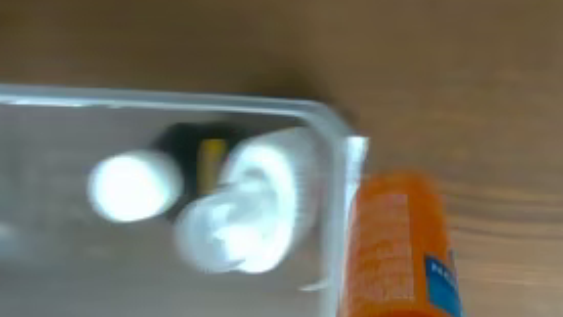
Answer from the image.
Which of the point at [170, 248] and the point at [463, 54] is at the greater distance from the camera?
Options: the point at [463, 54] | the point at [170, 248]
the point at [170, 248]
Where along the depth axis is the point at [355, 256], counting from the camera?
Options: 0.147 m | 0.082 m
0.147 m
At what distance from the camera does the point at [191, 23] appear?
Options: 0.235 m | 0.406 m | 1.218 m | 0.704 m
0.406 m
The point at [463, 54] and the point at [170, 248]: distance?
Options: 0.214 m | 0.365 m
0.214 m
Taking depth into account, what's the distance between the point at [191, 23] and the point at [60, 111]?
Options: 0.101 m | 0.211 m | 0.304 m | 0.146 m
0.101 m
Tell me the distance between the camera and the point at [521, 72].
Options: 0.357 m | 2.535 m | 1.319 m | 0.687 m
0.357 m
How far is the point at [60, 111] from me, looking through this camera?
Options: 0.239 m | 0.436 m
0.436 m
